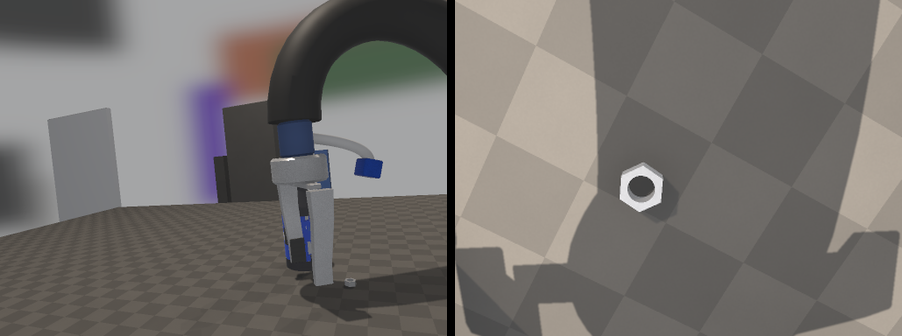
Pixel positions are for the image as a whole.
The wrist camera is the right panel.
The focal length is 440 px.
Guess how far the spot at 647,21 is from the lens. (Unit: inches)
Estimated at 5.2 in.
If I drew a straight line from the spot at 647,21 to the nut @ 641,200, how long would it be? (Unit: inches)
They're about 2.1 in apart.
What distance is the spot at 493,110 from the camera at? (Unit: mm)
Estimated at 135 mm.
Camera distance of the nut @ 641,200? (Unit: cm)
13.8 cm from the camera.
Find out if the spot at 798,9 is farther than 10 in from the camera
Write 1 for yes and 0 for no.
0
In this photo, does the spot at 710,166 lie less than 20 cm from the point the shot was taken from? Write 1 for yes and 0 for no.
1
